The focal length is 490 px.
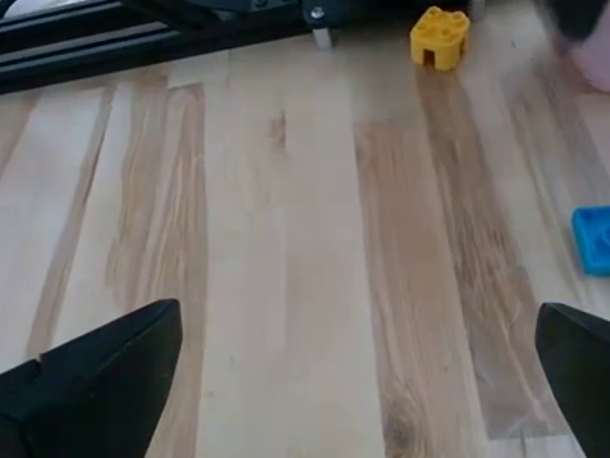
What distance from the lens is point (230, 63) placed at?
372 mm

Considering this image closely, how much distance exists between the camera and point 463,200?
0.877 ft

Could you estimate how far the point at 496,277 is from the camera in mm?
240

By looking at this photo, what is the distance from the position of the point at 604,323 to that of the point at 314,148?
23.5cm

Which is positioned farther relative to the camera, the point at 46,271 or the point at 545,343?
the point at 46,271

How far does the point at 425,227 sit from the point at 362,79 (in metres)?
0.123

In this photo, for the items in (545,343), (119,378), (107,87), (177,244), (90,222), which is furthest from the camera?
(107,87)

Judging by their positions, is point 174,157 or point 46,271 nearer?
point 46,271

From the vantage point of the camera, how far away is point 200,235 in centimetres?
29.4

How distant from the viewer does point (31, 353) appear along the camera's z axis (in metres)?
0.275

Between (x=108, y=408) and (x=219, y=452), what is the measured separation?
0.166m

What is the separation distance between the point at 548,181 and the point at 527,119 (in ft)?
0.151

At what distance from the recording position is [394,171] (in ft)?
0.942

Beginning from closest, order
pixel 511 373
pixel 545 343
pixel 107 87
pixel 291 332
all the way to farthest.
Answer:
pixel 545 343 → pixel 511 373 → pixel 291 332 → pixel 107 87

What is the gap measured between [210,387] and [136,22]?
0.301 metres

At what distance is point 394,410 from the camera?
0.218 m

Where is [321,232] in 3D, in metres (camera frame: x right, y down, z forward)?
(0.010, 0.002, 0.277)

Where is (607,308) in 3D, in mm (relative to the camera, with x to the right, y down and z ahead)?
(138, 36, 221)

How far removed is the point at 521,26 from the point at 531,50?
0.025 m

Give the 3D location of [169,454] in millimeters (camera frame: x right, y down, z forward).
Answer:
(-63, 105, 230)

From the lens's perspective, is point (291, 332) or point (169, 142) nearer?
point (291, 332)

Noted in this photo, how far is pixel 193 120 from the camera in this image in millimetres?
347

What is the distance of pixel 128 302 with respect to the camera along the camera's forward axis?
27.9cm
